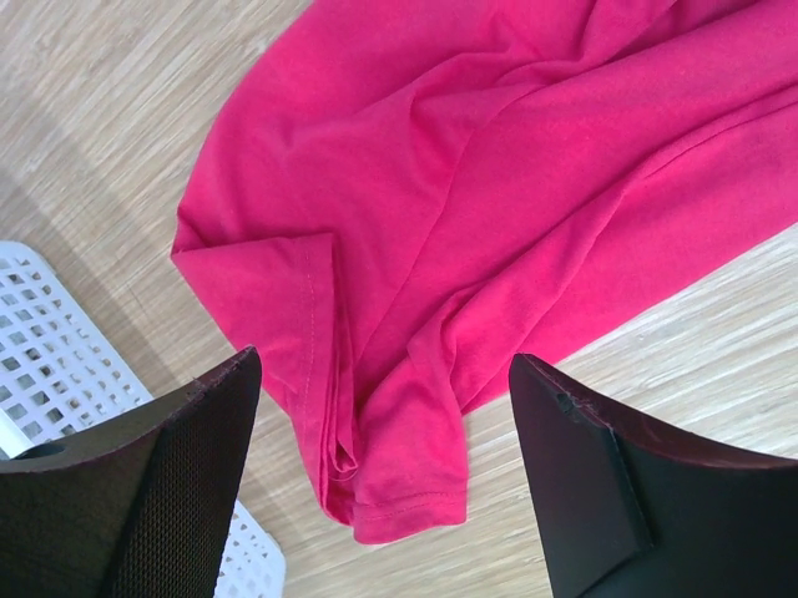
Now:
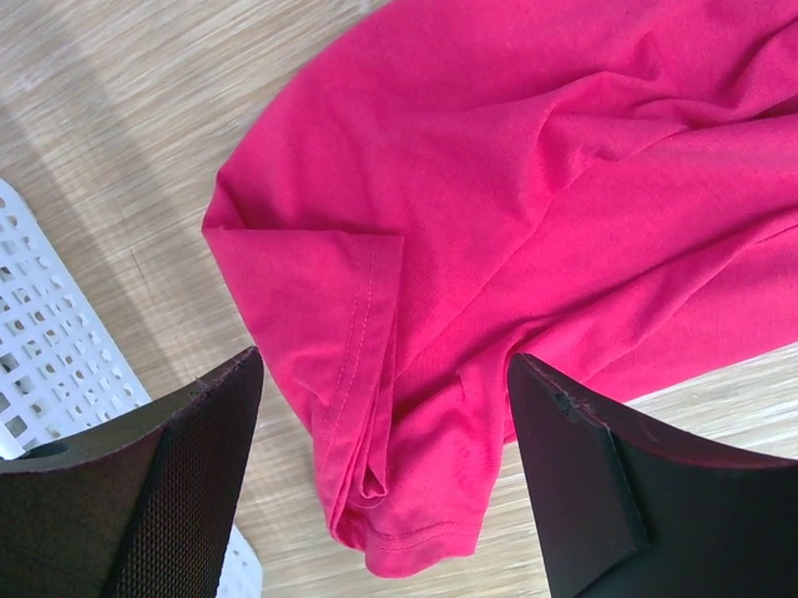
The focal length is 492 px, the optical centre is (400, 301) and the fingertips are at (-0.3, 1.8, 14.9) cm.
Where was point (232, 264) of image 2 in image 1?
[199, 281]
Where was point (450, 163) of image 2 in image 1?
[351, 161]
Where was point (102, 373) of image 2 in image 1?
[114, 388]
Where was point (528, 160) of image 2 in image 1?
[409, 144]
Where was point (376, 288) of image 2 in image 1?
[315, 281]
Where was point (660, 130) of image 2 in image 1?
[511, 93]
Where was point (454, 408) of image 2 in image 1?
[411, 381]
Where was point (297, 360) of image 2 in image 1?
[267, 356]
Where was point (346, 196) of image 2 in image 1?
[279, 206]
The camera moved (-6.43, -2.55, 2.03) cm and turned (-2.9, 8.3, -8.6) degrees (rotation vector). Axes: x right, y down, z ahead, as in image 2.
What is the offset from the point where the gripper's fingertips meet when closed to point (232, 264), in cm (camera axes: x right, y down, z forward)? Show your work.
Match in image 1: (199, 281)
Lens distortion: small
Without the rotation = (199, 281) rotated by (2.9, -8.3, 8.6) degrees = (117, 216)
Disparity in x = 117 - 232 = -115 px
Pixels from centre = 117 - 400 = -283 px
Depth = (focal length * move right - pixels from centre * move ahead) / disparity = (492 * (-6.43) - (-283) * 2.03) / (-115) = (-3163.56 - (-574.49)) / (-115) = -2589.07 / (-115) = 22.5 cm
Right of the camera = (x - centre x) * depth / focal length = (232 - 400) * 22.5 / 492 = -7.7 cm
Down from the camera = (y - centre y) * depth / focal length = (264 - 301) * 22.5 / 492 = -1.7 cm
Offset = (right, down, depth) - fingertips = (-7.7, -1.7, 22.5) - (-0.3, 1.8, 14.9) = (-7.4, -3.5, 7.6) cm
Is that point where the fingertips would close? no
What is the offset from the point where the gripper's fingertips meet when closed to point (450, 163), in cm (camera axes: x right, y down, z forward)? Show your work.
Match in image 1: (351, 161)
Lens distortion: small
Without the rotation = (351, 161) rotated by (2.9, -8.3, 8.6) degrees = (301, 119)
Disparity in x = 301 - 450 = -149 px
Pixels from centre = 301 - 400 = -99 px
Depth = (focal length * move right - pixels from centre * move ahead) / disparity = (492 * (-6.43) - (-99) * 2.03) / (-149) = (-3163.56 - (-200.97)) / (-149) = -2962.59 / (-149) = 19.9 cm
Right of the camera = (x - centre x) * depth / focal length = (450 - 400) * 19.9 / 492 = 2.0 cm
Down from the camera = (y - centre y) * depth / focal length = (163 - 301) * 19.9 / 492 = -5.6 cm
Offset = (right, down, depth) - fingertips = (2.0, -5.6, 19.9) - (-0.3, 1.8, 14.9) = (2.3, -7.4, 5.0) cm
Is that point where the fingertips would close? no
